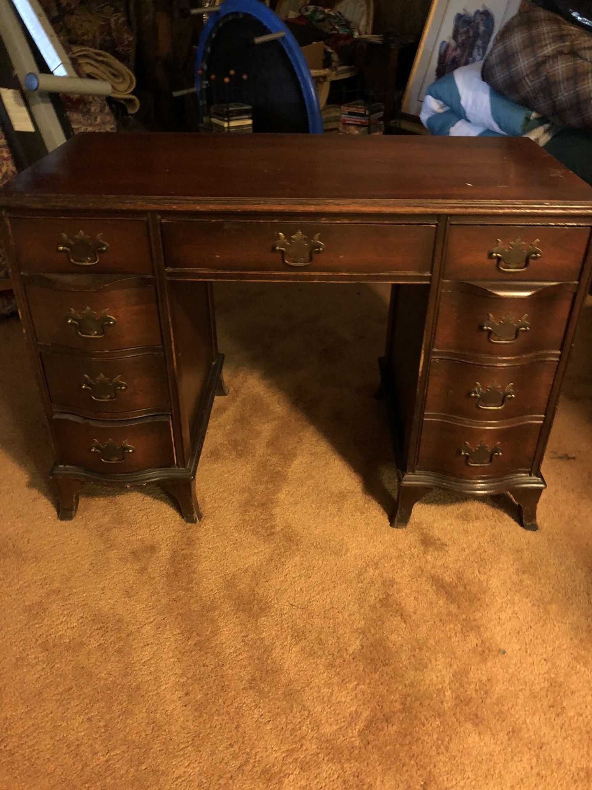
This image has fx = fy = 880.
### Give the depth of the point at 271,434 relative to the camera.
7.4ft

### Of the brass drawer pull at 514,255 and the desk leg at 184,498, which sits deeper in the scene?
the desk leg

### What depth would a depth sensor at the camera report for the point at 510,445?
6.1ft

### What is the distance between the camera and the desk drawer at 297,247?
5.4ft

